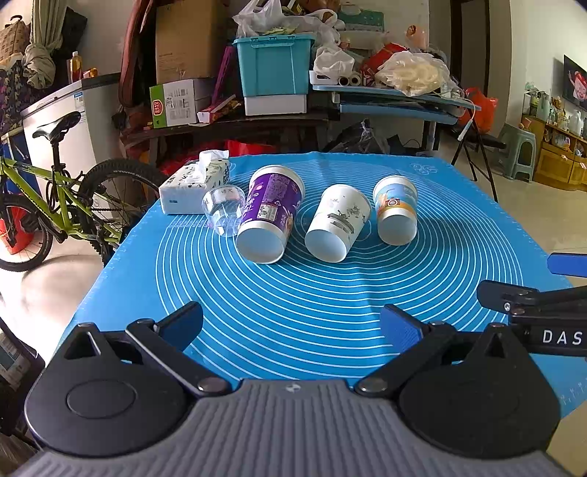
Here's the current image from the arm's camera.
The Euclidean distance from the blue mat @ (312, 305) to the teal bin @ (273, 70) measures 100.9 cm.
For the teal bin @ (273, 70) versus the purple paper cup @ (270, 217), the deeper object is the teal bin.
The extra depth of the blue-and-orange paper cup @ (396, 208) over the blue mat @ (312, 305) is 5.4 cm.
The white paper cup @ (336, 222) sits 28.5 cm from the camera.
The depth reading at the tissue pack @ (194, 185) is 38.2 cm.
